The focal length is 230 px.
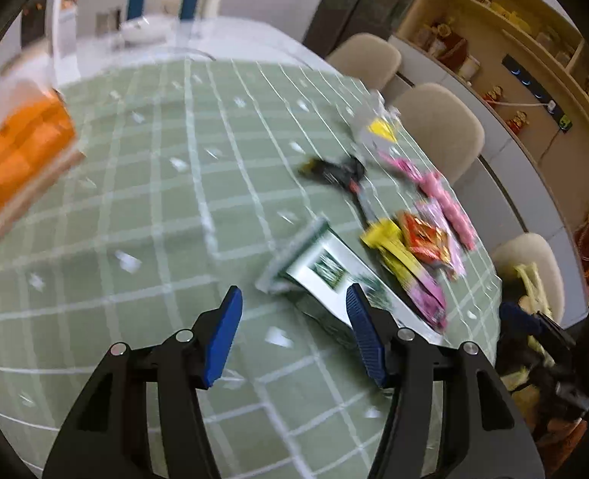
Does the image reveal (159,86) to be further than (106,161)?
Yes

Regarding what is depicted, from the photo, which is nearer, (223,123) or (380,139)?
(223,123)

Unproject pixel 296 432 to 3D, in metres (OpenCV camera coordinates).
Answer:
(0.002, 0.139, 0.126)

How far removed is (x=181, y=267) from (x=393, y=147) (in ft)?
1.228

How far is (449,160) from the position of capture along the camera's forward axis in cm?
70.8

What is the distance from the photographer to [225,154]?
0.732 ft

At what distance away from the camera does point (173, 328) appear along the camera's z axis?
13.6 cm

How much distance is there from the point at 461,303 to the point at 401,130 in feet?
1.181

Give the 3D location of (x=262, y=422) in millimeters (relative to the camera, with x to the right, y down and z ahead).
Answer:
(-22, 126, 123)

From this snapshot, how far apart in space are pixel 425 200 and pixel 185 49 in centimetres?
56.4

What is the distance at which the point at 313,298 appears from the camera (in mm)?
152

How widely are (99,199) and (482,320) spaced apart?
48.2 centimetres

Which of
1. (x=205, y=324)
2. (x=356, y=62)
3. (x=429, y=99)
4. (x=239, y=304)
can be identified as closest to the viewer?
(x=205, y=324)

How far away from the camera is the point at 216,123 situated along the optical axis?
0.242 m

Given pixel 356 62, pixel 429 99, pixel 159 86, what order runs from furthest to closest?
pixel 356 62, pixel 429 99, pixel 159 86

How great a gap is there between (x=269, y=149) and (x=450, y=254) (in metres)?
0.260

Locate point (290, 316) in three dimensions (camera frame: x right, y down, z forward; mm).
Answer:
(-3, 58, 170)

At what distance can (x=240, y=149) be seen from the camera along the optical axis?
0.766 ft

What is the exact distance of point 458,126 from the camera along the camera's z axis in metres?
0.650

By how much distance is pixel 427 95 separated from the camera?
69.5 centimetres

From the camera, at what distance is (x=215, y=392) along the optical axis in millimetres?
125

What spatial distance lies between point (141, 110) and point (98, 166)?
0.101 m

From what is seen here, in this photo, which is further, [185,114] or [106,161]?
[185,114]
